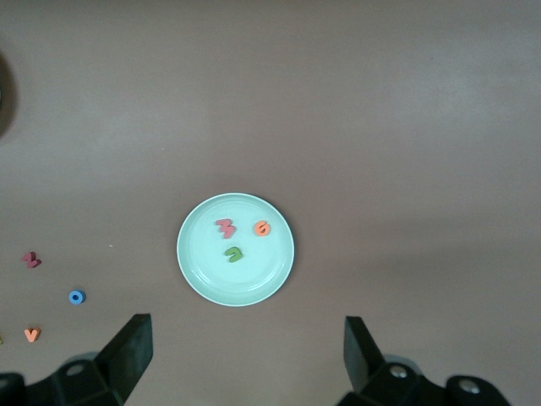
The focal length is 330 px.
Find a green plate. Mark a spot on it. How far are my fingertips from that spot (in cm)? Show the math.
Where the fingertips would meet: pixel (251, 323), depth ≈ 16.4 cm
Green plate: pixel (253, 284), depth ≈ 58.2 cm
Ahead = object depth − fingertip depth = 58.2 − 16.4 = 41.8 cm
Right of the fingertips ≈ -2.4 cm
Down from the fingertips ≈ 8.3 cm
Distance = √(ahead² + right² + down²) = √(41.8² + (-2.4)² + 8.3²) = 42.7 cm
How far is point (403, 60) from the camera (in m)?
0.534
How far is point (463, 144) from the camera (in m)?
0.552
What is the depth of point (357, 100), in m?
0.543
